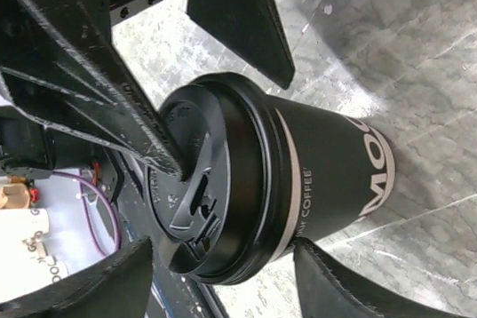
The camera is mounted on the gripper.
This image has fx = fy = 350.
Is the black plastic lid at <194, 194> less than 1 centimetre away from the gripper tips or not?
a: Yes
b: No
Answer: b
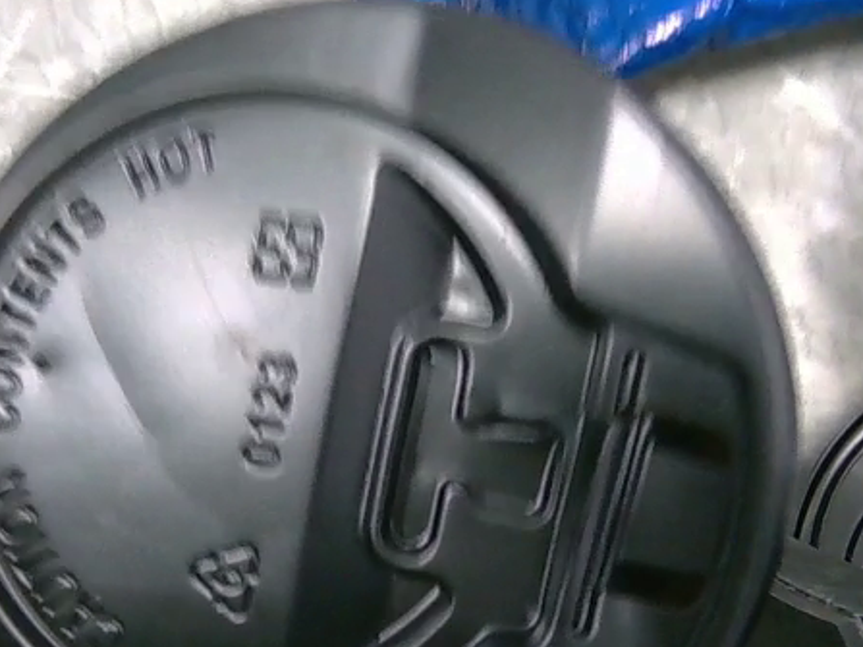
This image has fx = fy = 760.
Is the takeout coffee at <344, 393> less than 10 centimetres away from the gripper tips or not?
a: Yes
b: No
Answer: a
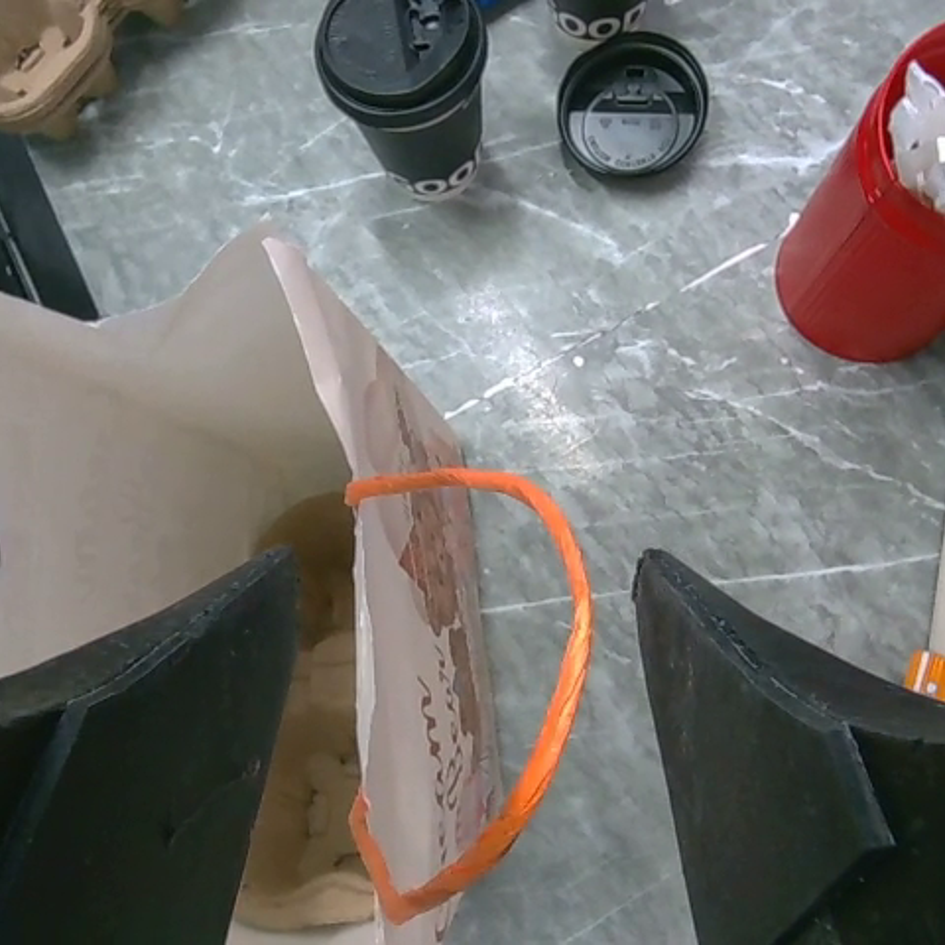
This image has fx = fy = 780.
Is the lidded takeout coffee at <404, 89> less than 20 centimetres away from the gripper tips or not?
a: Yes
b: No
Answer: b
